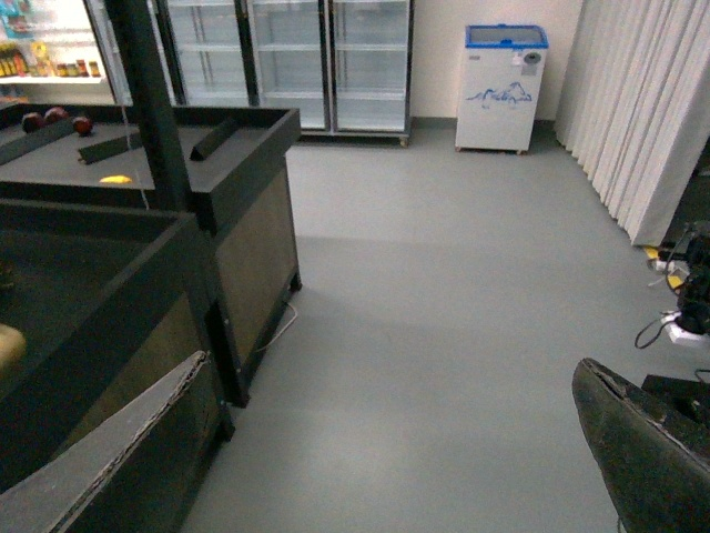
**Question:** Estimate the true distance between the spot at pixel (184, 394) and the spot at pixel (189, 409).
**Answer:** 4 mm

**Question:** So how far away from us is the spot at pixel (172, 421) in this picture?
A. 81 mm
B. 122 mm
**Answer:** A

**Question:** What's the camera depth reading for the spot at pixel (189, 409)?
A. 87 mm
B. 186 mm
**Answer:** A

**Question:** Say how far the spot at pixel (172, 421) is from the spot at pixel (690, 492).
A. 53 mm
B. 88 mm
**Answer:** B

